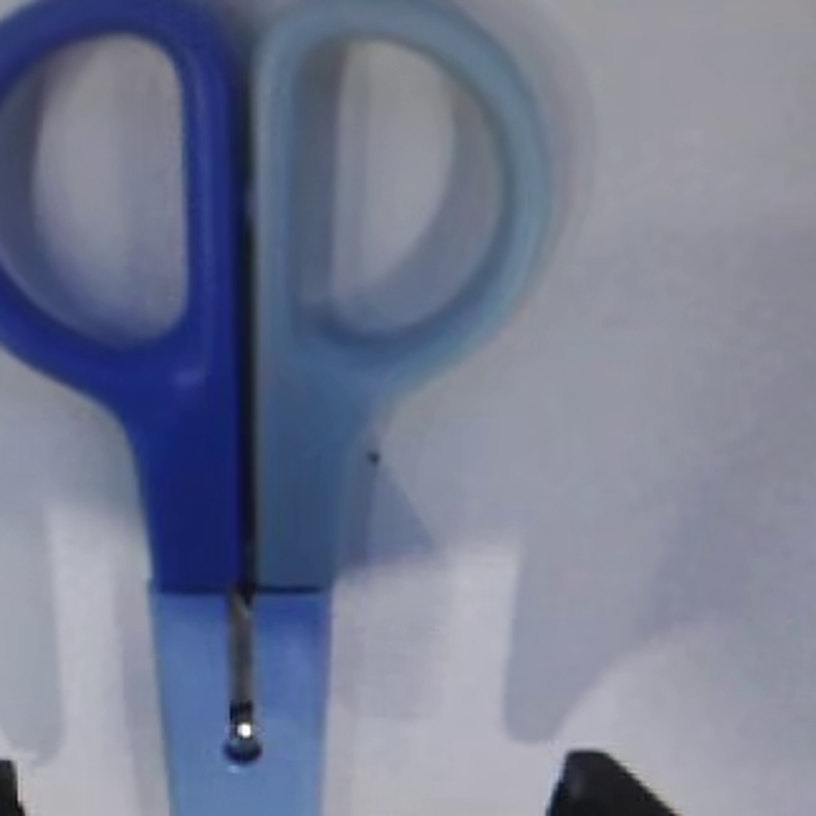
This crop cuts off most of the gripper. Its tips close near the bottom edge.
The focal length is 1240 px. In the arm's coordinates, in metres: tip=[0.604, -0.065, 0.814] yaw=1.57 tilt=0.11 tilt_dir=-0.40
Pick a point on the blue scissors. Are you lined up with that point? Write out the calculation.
Blue scissors: pixel (248, 605)
Where the gripper would land: (281, 731)
Gap right in the picture ≈ -0.003 m
Gap up in the picture ≈ 0.015 m
Picture right, in the arm's axes = (cos(yaw), sin(yaw)) = (cos(1.57), sin(1.57)) = (0.001, 1.000)
Picture up, in the arm's axes = (-sin(yaw), cos(yaw)) = (-1.000, 0.001)
Move = gap right × picture right + gap up × picture up = -0.003 × (0.001, 1.000) + 0.015 × (-1.000, 0.001) = (-0.015, -0.003) m
Goal = tip + move = (0.604, -0.065) + (-0.015, -0.003) = (0.589, -0.068) m
Distance to move = √((-0.015)² + (-0.003)²) = 0.015 m
Lined up (within 0.02 m)? 0.015 < 0.02, so yes
